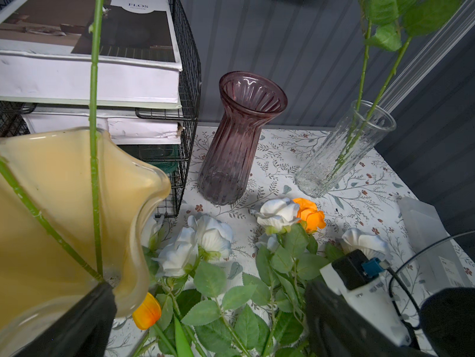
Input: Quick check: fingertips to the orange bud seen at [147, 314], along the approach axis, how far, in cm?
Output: Roughly 9.2 centimetres.
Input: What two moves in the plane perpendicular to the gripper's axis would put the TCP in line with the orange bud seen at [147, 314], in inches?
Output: Left by 3.0 inches, down by 6.8 inches.
